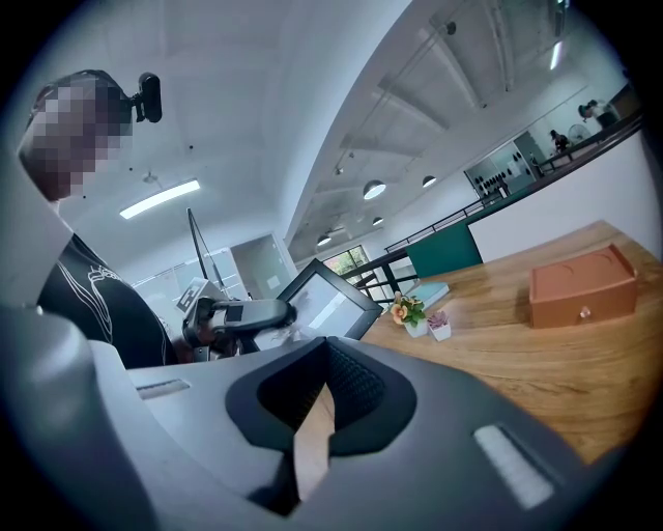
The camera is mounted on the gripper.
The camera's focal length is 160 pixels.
<question>As seen in the photo, which lies farther from the camera: the point at x=357, y=331 or the point at x=371, y=156?</question>
<answer>point at x=371, y=156</answer>
<question>How far is the point at x=195, y=325 from me, looking through this camera in m?</question>
<answer>0.15</answer>
<question>How far back from the lens is the point at x=214, y=290 in m?</question>
<answer>0.20</answer>
<question>From where this photo was taken, how far away is the point at x=351, y=224 in m?</question>
<answer>5.97</answer>
<question>Could you check which is nearer to the camera, the point at x=234, y=239 or the point at x=441, y=158?</question>
<answer>point at x=234, y=239</answer>
<question>What's the length of the vector from the point at x=214, y=290 to the point at x=351, y=224 in m?</question>
<answer>6.06</answer>
